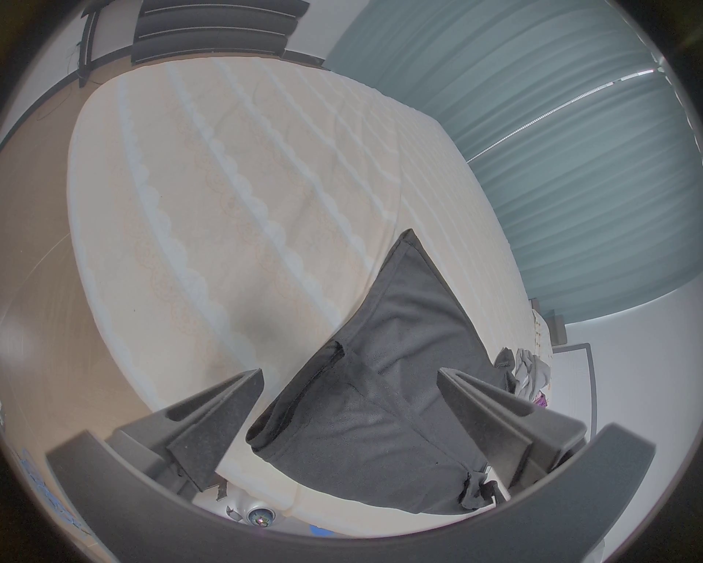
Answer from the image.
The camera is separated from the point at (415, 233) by 29.1 cm.
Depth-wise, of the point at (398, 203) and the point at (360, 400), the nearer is the point at (360, 400).
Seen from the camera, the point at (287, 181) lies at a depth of 17.9 cm.
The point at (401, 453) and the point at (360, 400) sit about 9.3 cm from each other.
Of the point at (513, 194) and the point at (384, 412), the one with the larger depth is the point at (513, 194).
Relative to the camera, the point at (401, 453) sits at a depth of 16.0 cm.
